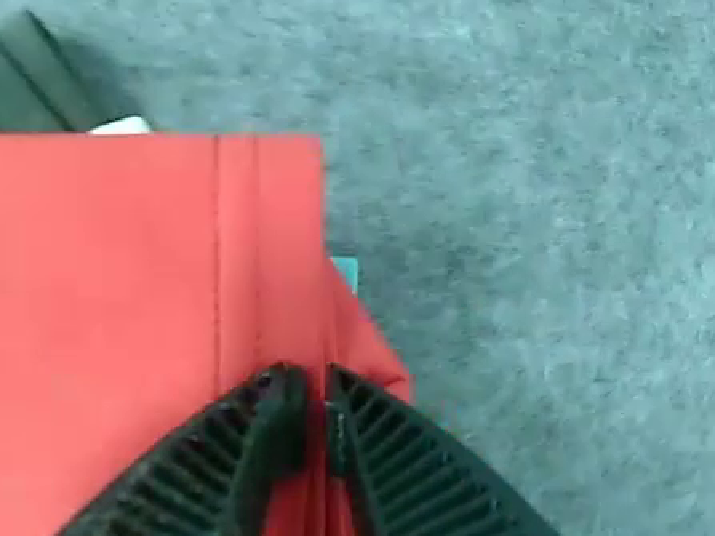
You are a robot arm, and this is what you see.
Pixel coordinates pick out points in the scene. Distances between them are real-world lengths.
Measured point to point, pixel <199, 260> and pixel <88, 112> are 5 centimetres apart.
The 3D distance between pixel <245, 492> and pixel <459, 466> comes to 3 centimetres.
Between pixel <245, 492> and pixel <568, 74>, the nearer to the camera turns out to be pixel <245, 492>.
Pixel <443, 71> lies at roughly 18 centimetres from the camera.
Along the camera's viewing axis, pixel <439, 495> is 10 centimetres out.
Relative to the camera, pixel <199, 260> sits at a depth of 14 centimetres.
